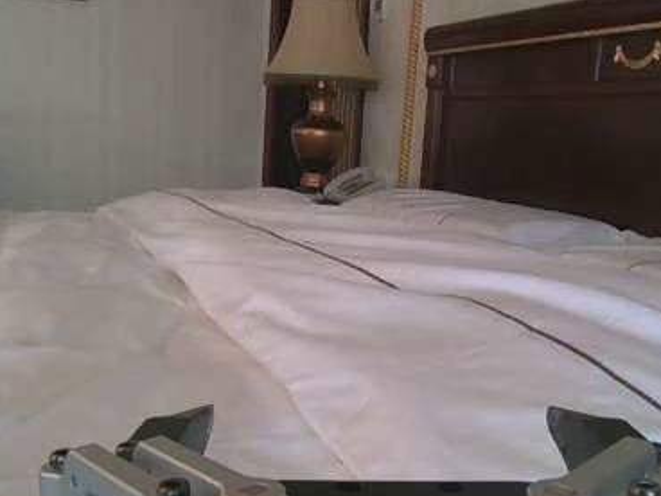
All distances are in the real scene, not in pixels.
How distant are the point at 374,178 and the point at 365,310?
1.91m

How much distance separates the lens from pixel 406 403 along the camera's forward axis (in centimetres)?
46.9

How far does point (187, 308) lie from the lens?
0.92 meters

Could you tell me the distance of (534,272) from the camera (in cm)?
64.9

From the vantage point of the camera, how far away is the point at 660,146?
1493mm

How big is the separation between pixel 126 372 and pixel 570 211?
1387mm

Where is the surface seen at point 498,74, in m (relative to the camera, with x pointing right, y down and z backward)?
(0.476, -0.491, -1.985)

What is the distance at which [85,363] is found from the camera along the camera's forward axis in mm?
658

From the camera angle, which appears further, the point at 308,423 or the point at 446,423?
the point at 308,423

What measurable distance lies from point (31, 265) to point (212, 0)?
3029mm

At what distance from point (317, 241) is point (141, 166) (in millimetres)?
2991

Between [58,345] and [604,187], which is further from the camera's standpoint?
[604,187]

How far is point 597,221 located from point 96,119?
275.1 centimetres

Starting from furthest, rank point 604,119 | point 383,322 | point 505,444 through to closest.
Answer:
1. point 604,119
2. point 383,322
3. point 505,444

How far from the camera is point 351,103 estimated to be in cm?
293.2

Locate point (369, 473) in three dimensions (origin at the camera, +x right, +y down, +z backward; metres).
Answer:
(0.025, 0.146, -0.452)

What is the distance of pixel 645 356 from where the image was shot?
1.576ft

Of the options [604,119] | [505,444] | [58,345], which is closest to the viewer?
[505,444]

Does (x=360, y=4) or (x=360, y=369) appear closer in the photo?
(x=360, y=369)

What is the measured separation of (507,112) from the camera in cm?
195.6

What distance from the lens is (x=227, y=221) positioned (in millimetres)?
1085

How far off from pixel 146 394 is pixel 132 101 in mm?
3299

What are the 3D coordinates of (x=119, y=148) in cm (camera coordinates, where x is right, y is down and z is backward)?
(-108.4, -51.2, -365.1)
